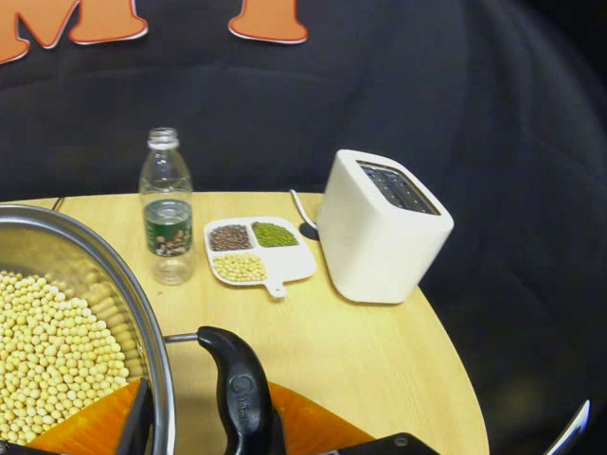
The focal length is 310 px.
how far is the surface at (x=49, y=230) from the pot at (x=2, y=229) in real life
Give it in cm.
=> About 4 centimeters.
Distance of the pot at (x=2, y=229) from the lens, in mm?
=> About 121 millimeters.
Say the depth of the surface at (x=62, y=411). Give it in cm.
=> About 10 centimeters.
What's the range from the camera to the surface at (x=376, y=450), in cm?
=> About 7 centimeters.
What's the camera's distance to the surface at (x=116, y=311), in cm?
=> About 14 centimeters.
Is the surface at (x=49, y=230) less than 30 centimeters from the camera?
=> Yes.
